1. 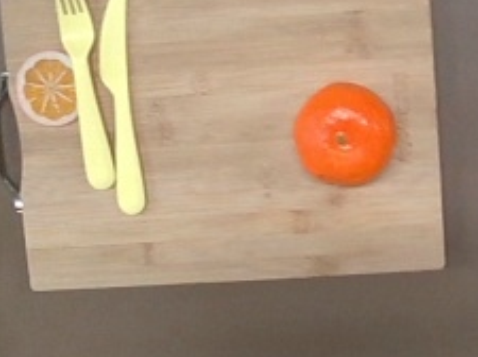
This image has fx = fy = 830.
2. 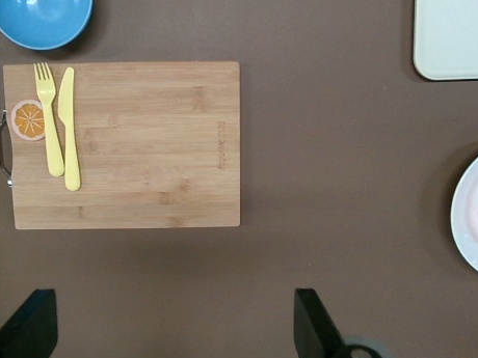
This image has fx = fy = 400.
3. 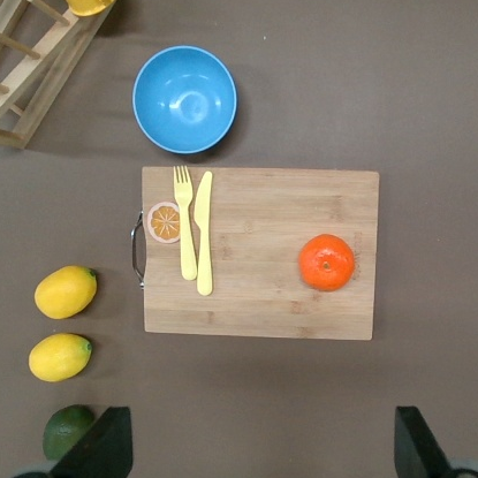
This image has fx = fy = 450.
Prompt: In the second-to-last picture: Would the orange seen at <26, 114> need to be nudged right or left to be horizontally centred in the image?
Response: Right.

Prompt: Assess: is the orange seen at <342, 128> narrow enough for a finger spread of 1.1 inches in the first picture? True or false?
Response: False.

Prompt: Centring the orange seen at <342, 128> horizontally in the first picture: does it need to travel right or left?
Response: Left.

